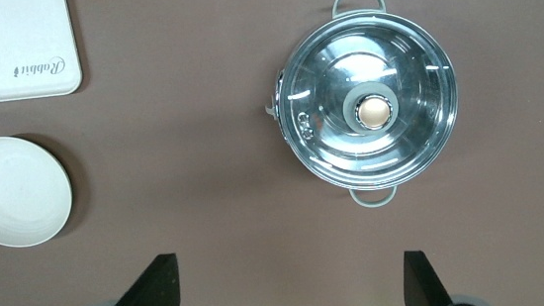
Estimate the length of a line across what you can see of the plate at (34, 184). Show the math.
Actual span: about 18.0 cm
Edges: (35, 145), (35, 245)
Apparent span = 245 - 145 = 100 px
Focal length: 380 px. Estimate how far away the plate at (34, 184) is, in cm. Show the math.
Distance = focal length * actual span / apparent span = 380 * 18.0 / 100 = 68.4 cm
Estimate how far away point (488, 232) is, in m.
0.69
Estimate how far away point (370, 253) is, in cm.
69.3
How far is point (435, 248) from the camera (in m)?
0.69
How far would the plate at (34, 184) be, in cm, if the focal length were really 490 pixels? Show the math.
Distance = focal length * actual span / apparent span = 490 * 18.0 / 100 = 88.2 cm
